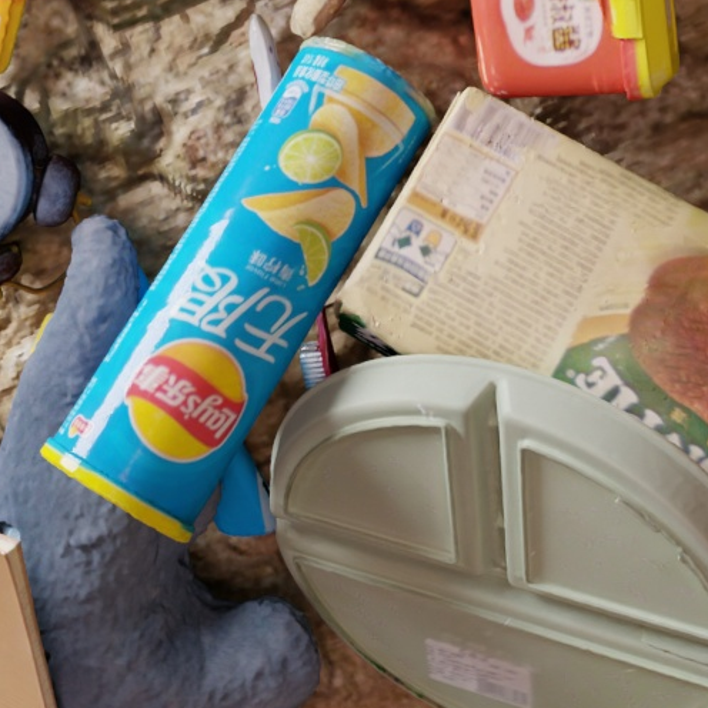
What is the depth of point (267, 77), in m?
0.607
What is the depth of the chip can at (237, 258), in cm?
55.6
